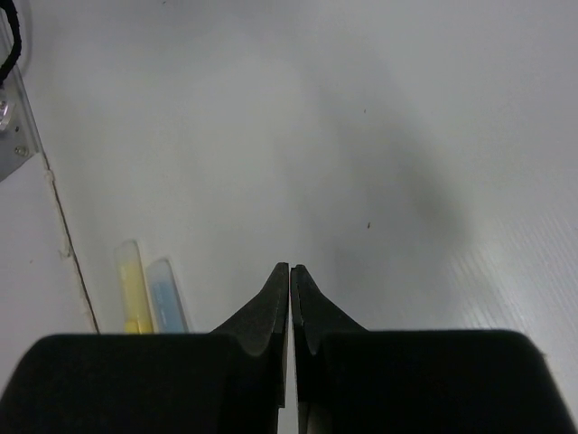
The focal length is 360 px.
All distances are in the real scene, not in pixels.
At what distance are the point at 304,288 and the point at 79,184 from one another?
1.162 feet

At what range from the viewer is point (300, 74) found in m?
0.29

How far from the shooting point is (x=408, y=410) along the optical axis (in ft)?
0.10

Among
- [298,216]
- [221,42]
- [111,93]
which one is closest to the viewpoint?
[298,216]

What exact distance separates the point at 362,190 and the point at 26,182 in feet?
1.25

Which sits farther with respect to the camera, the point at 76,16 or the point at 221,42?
the point at 76,16

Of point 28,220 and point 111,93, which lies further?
point 28,220

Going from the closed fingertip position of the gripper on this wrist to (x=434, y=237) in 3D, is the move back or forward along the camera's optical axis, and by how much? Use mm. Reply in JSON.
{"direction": "forward", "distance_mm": 101}

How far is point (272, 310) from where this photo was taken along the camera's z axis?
9.4 centimetres

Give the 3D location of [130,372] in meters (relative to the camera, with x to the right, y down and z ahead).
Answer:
(-0.015, 0.014, 0.032)

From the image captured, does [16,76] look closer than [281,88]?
No

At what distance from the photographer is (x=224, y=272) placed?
30.7 cm

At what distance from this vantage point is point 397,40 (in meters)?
0.27

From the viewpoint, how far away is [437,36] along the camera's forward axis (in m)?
0.26

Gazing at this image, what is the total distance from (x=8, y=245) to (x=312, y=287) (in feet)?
1.45

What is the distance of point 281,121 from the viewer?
29.7 cm

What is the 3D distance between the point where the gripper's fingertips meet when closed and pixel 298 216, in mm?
140

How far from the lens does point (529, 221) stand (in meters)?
0.23

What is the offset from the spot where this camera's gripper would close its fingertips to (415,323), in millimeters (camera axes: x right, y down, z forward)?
(88, 50, 102)

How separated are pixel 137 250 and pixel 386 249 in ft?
0.76

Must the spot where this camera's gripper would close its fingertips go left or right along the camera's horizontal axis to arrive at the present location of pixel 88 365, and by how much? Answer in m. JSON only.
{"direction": "left", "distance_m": 0.016}

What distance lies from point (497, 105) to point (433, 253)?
0.11 meters

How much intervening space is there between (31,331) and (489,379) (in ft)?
1.56

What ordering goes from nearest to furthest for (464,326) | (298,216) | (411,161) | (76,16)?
(464,326) → (411,161) → (298,216) → (76,16)

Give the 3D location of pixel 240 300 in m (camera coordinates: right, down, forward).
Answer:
(-0.046, 0.067, 0.299)

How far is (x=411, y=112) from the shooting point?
0.26 metres

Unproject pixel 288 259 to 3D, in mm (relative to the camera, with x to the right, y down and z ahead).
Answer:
(-6, 30, 287)
